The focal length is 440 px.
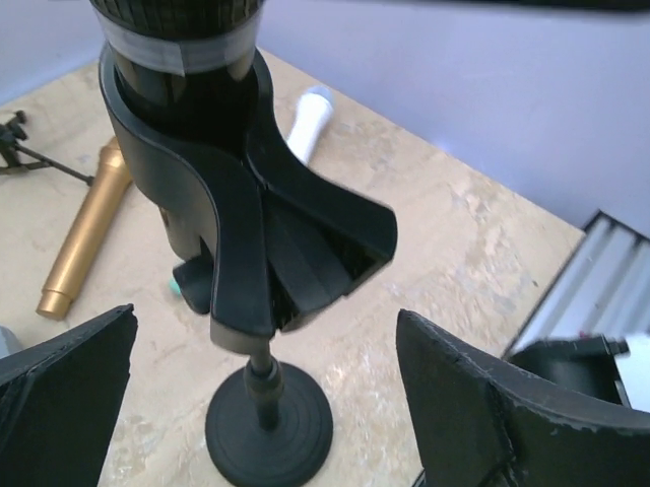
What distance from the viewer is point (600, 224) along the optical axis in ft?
1.748

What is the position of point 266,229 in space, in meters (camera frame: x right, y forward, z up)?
(-0.015, 0.111, 0.003)

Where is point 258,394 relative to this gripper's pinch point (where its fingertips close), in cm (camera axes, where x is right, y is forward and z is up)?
(-2.2, 12.5, -6.9)

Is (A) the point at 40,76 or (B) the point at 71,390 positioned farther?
(A) the point at 40,76

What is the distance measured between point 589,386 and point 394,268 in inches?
9.25

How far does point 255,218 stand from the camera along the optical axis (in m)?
0.107

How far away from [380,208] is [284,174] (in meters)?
0.026

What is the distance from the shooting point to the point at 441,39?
1.759ft

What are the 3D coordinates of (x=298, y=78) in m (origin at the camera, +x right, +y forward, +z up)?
(-0.042, 0.664, 0.251)

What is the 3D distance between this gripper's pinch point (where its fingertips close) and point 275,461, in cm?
25.3

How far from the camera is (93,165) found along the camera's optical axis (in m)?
0.531

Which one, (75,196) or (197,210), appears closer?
(197,210)

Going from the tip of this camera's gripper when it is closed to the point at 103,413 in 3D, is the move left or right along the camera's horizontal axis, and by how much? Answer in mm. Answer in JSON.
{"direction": "left", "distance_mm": 40}

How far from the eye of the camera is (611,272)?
0.492 metres

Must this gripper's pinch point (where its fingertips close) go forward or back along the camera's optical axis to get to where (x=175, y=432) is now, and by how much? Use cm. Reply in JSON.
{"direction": "forward", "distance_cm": 21.7}

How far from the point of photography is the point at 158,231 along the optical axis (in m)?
0.482

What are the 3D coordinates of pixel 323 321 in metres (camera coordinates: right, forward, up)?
(-0.002, 0.437, -0.078)

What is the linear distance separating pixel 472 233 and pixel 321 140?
8.94 inches

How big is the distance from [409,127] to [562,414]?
0.609 m

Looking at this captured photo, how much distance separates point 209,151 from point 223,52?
0.092 feet

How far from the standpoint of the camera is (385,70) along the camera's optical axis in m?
0.615

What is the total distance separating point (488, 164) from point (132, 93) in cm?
56.2

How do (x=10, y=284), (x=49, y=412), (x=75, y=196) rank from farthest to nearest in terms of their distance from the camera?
(x=75, y=196)
(x=10, y=284)
(x=49, y=412)

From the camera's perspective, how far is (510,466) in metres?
0.076

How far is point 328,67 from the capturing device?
2.217 ft

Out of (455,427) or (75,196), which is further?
(75,196)

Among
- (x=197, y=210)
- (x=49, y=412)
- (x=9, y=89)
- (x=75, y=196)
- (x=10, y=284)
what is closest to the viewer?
(x=49, y=412)
